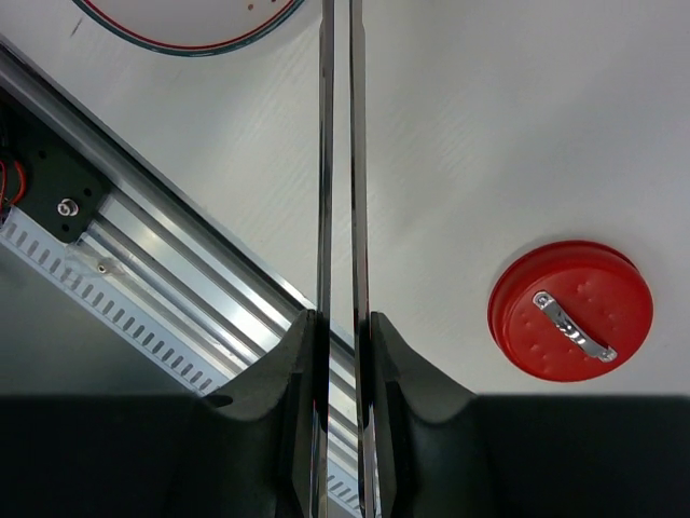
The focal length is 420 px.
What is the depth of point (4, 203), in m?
0.324
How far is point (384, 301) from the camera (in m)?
0.331
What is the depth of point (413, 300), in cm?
32.8
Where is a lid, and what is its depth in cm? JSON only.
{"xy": [571, 313], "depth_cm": 28.9}
